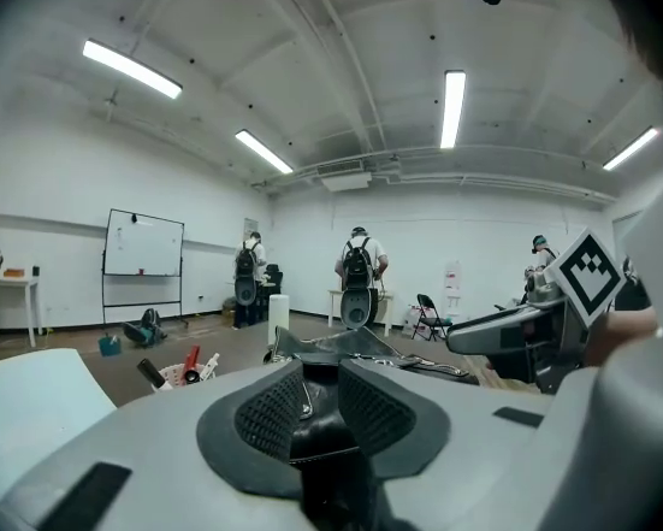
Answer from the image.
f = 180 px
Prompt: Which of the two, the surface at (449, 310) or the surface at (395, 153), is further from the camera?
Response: The surface at (449, 310)

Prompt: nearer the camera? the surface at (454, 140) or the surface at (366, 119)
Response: The surface at (454, 140)

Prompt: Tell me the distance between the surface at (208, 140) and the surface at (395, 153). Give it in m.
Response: 3.25m

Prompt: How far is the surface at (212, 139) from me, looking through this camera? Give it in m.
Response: 2.51m

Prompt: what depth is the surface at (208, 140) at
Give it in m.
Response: 2.49m

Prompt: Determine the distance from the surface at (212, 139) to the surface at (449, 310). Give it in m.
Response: 5.35m

